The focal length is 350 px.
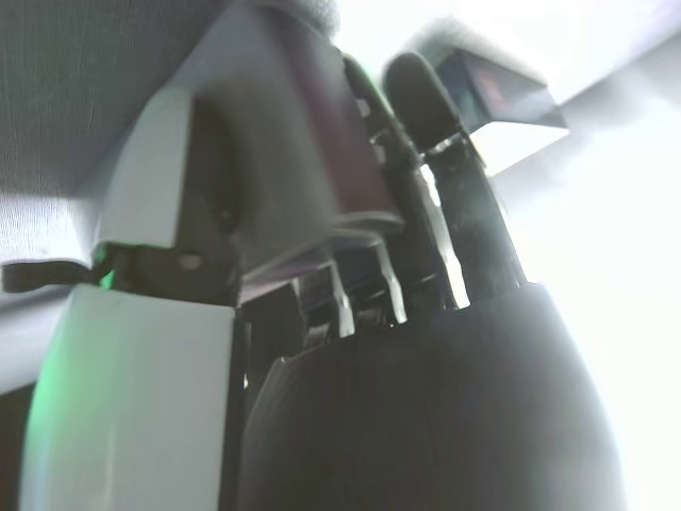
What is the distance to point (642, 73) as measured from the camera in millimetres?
351

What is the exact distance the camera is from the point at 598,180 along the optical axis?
440mm

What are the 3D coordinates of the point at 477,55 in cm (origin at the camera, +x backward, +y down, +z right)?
(-18.6, -11.5, 6.0)

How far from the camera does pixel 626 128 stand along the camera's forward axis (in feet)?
1.29

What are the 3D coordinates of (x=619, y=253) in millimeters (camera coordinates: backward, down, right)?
(-456, -24, 334)

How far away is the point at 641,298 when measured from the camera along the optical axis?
1.502 ft

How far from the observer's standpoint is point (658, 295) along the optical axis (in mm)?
447

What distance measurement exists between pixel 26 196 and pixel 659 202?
567 mm

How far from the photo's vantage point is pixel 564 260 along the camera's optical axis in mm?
492

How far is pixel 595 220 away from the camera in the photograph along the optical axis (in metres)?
0.46

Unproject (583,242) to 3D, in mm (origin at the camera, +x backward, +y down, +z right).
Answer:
(-474, -40, 297)

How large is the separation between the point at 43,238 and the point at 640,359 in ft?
2.09

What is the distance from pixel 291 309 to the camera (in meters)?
0.77

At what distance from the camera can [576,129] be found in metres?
0.42
